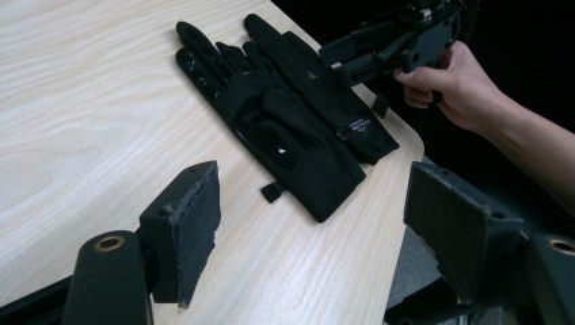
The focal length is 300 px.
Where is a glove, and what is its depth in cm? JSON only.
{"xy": [274, 125], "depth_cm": 25.7}
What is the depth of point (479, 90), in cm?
29.7
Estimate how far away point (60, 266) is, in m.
0.148
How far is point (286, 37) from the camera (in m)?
0.340
